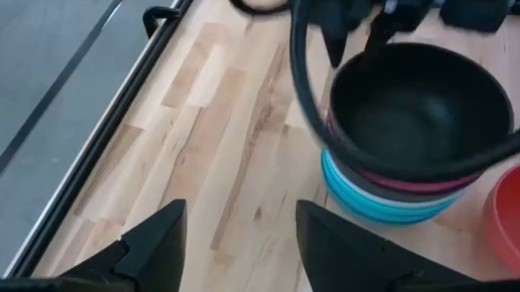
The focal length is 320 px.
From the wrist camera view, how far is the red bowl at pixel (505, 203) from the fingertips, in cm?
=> 44 centimetres
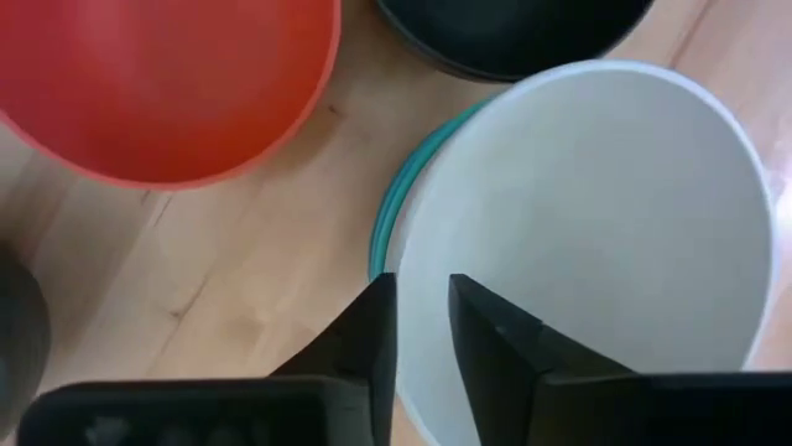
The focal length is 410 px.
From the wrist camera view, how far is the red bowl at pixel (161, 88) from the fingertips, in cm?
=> 19 centimetres
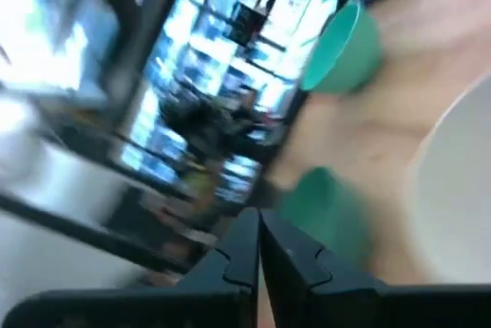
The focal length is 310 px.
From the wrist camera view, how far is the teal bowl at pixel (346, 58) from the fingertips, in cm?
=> 39 centimetres
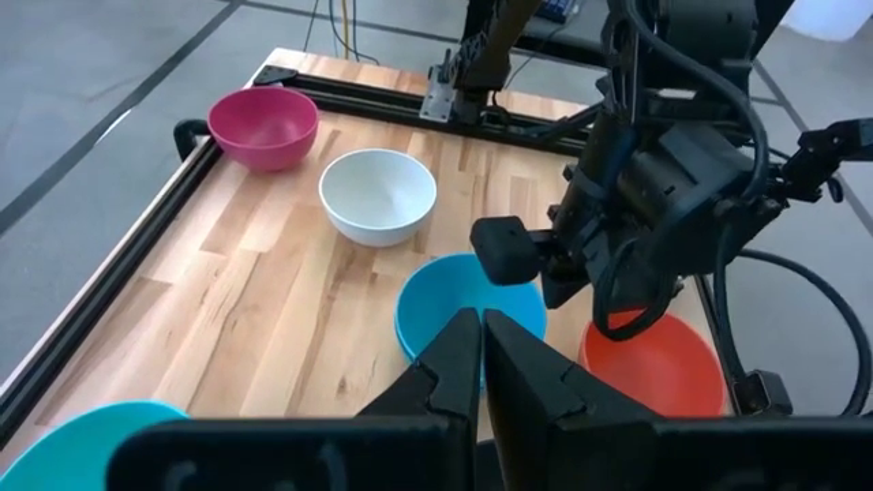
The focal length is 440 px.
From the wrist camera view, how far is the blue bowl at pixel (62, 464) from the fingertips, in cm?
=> 41 centimetres
